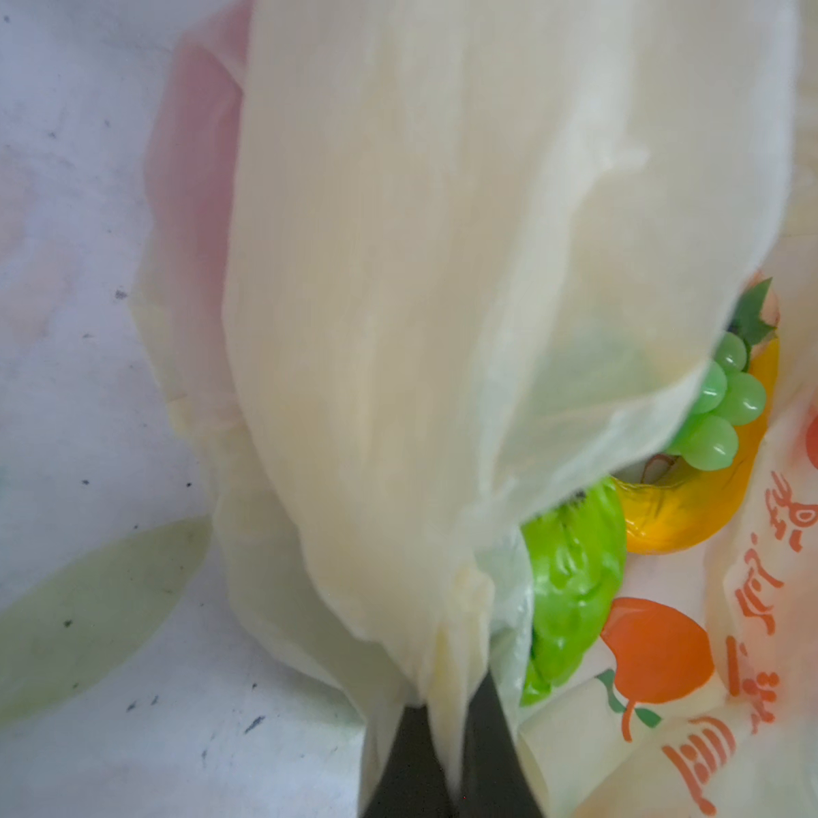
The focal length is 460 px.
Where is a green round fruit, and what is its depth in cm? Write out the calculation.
Position in the image: (740, 407)
Endpoints: (731, 424), (754, 376)
Span in the image = sqrt((754 - 731)**2 + (424 - 376)**2) = 53 px
Real span ~ 2.0 cm
Distance from the camera = focal length * real span / span in the image = 460 * 2.0 / 53 = 17.4 cm
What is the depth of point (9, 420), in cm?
10.1
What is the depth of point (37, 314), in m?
0.106
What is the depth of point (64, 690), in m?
0.102
